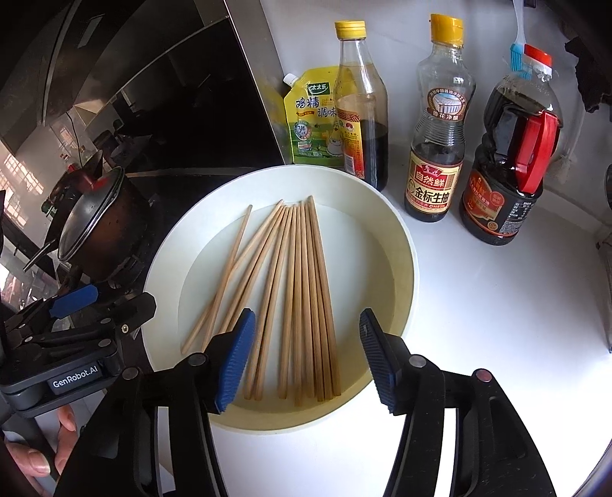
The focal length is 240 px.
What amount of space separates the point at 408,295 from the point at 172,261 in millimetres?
277

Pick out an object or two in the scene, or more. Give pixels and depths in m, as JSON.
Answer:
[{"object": "shallow white plate", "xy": [402, 249], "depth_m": 0.207}]

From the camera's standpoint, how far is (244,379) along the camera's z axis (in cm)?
21.1

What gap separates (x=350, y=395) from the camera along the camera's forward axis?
0.497 feet

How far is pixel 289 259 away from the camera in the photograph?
27.0cm

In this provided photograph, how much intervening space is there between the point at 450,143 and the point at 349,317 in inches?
8.30

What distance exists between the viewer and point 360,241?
269mm

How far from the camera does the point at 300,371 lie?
0.204 metres

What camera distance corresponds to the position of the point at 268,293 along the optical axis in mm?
252

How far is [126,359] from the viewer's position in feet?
0.910

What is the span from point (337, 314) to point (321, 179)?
16.1cm

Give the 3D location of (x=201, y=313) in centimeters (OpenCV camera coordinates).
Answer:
(-12.9, 6.4, 26.2)

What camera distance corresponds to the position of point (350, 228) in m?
0.281

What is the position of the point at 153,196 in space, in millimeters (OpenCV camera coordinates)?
(-306, -128, 381)

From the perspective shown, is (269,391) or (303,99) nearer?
(269,391)

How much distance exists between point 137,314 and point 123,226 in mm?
246

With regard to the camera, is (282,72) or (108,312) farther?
(282,72)

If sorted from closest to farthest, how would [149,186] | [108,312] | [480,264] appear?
[108,312], [480,264], [149,186]
